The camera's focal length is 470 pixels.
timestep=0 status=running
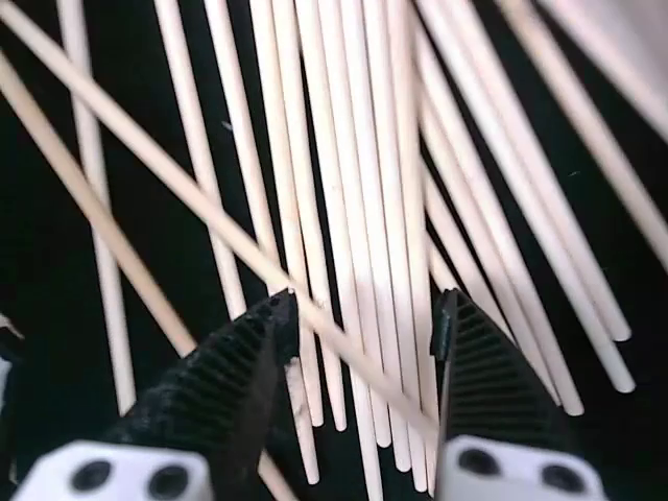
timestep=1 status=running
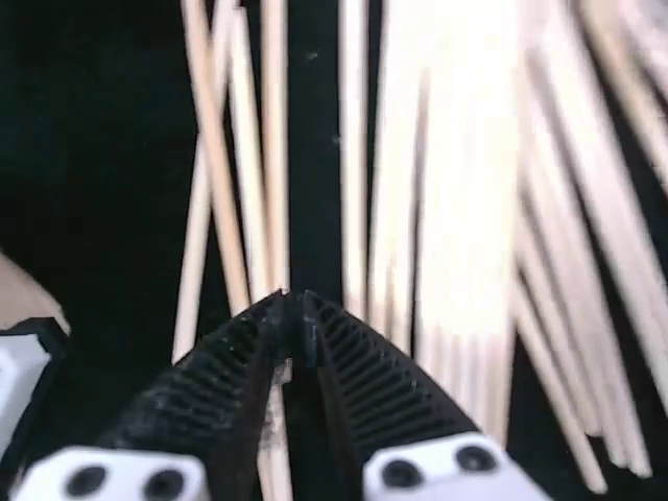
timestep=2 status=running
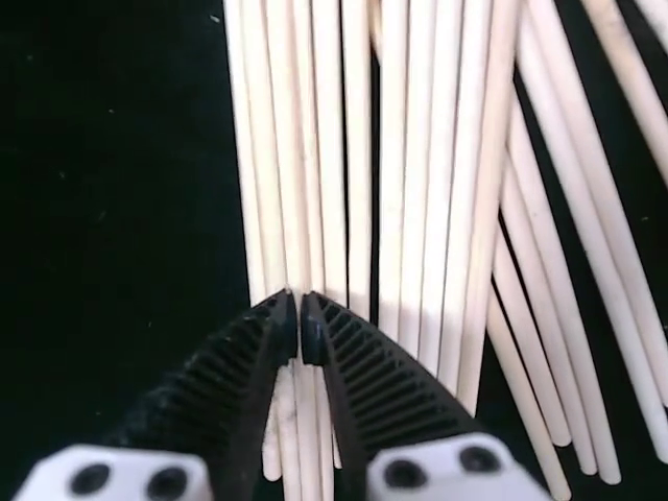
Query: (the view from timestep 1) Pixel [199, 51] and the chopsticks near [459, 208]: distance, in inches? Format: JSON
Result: {"result_in": 3.6}
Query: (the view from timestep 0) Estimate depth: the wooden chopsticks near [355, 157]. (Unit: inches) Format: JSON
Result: {"result_in": 5.7}
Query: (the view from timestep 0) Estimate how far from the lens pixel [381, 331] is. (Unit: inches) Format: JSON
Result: {"result_in": 6.3}
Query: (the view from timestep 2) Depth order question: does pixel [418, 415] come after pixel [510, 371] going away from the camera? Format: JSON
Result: {"result": false}
